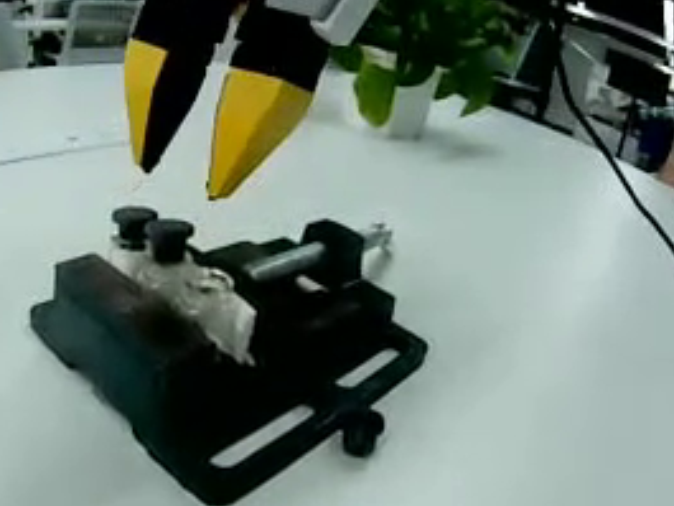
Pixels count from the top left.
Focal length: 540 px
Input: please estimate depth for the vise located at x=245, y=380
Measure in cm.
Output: 19.3 cm
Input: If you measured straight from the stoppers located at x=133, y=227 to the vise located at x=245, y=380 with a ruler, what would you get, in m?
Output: 0.073 m
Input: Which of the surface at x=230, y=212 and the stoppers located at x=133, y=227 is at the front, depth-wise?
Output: the stoppers located at x=133, y=227
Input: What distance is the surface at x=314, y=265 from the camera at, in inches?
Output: 10.6 in
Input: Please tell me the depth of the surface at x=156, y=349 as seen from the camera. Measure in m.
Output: 0.161 m
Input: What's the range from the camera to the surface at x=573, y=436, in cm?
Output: 24.4 cm
